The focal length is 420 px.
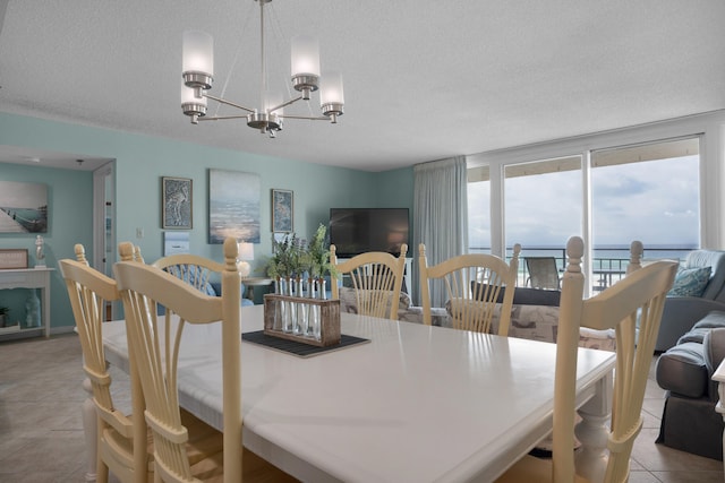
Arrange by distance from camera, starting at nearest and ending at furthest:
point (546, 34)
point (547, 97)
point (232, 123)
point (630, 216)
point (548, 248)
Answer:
point (546, 34), point (547, 97), point (232, 123), point (630, 216), point (548, 248)

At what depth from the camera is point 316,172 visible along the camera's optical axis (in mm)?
6820

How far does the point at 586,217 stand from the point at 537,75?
8.64ft

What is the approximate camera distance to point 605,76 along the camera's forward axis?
10.7 feet

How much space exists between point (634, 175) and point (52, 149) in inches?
331

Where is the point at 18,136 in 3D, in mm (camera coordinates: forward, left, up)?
(4156, 3363, 1030)

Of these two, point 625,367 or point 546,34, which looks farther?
point 546,34

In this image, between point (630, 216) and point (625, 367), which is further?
point (630, 216)

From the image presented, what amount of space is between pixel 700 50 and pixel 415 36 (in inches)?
76.6

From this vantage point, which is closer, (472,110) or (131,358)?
(131,358)

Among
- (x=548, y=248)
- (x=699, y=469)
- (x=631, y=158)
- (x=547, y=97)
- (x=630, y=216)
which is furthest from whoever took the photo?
(x=548, y=248)

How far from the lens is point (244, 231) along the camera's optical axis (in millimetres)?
5844

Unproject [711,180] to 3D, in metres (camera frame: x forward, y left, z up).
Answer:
(4.37, -3.59, 0.63)

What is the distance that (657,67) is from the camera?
123 inches

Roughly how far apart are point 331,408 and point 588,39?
285 cm

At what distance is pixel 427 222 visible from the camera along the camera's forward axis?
6.71 m

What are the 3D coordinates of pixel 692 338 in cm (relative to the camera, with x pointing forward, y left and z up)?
(282, -219, -65)

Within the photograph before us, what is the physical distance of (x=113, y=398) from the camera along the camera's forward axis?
2.98 meters

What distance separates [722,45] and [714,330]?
1.96 m

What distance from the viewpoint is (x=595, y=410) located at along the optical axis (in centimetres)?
119

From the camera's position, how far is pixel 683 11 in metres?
2.39

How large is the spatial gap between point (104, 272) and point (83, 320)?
5.31 metres

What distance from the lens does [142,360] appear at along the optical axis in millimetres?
926
